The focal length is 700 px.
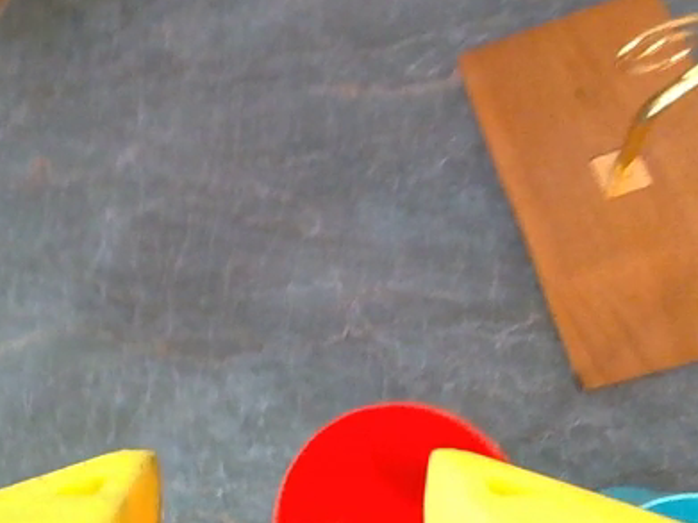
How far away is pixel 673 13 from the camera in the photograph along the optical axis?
0.429 meters

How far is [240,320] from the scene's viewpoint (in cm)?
44.0

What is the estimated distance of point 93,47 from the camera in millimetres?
527

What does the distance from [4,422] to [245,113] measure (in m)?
0.265

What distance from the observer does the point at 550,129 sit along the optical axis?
410 millimetres

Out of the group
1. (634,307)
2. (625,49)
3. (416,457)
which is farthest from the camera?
(625,49)

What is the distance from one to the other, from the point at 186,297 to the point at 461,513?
391 millimetres

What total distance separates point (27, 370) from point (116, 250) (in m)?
0.100

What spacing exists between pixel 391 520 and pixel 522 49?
0.284 metres

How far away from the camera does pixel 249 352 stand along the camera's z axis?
43.3cm

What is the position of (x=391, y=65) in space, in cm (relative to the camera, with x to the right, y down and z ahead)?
(2.8, -13.2, 46.6)

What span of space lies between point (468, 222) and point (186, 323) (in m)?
0.189

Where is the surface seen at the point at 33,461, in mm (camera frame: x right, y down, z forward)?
(-205, 130, 443)

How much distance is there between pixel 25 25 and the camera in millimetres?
550

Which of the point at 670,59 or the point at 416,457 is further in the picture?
the point at 670,59

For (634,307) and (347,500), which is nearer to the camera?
(347,500)

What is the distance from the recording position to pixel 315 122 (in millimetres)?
467

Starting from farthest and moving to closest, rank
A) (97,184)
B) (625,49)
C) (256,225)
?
(97,184)
(256,225)
(625,49)

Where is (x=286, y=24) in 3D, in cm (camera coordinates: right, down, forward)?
(-4.5, -17.2, 49.4)

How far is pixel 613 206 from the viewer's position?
1.279 feet

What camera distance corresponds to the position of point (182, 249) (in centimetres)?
46.2

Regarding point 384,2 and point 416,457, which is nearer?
point 416,457

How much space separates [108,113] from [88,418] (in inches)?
8.74
